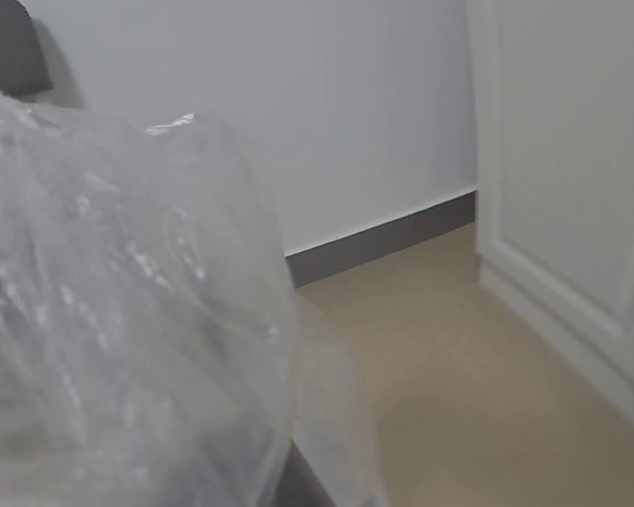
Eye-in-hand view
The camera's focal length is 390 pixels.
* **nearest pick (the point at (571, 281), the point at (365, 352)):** the point at (571, 281)
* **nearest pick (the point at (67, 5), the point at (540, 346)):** the point at (67, 5)
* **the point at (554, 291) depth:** 0.602 metres
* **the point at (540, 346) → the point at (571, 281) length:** 0.165 metres
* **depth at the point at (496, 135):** 0.616 metres
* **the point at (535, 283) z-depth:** 0.646 metres
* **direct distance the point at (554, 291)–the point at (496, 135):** 0.269 metres
